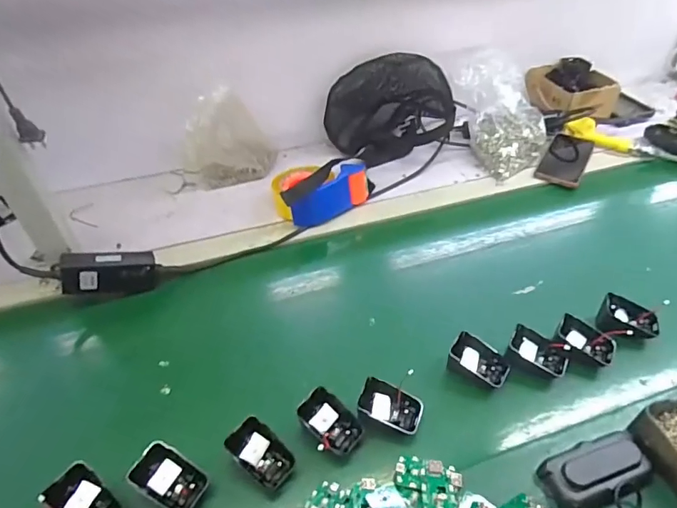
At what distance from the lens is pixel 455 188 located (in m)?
0.819

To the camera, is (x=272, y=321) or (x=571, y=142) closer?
(x=272, y=321)

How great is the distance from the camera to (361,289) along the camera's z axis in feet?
2.780

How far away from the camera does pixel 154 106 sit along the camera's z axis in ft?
2.725

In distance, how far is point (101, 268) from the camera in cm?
63.4

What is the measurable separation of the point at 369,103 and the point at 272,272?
389 mm

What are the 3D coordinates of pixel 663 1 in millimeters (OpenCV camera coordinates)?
(726, -563, 1013)

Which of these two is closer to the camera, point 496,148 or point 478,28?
point 496,148

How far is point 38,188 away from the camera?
59.2 centimetres

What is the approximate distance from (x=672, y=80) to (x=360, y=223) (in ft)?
3.028

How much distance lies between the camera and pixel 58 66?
2.025 ft

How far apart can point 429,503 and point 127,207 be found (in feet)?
2.134

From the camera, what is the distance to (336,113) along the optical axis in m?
0.899

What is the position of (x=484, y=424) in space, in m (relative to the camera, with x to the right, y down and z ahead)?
(0.168, 0.196, 0.526)

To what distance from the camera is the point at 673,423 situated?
1.556 feet

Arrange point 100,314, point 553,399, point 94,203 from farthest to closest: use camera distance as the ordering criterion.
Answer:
point 94,203
point 100,314
point 553,399

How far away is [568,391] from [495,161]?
1.481 feet

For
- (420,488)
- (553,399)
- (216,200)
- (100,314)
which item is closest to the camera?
(420,488)

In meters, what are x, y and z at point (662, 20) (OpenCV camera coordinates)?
(0.743, -0.536, 1.042)

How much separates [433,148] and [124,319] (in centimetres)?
63.6

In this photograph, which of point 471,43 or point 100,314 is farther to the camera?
point 471,43

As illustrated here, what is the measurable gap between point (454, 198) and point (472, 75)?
0.229 m

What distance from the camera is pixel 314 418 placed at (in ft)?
1.624
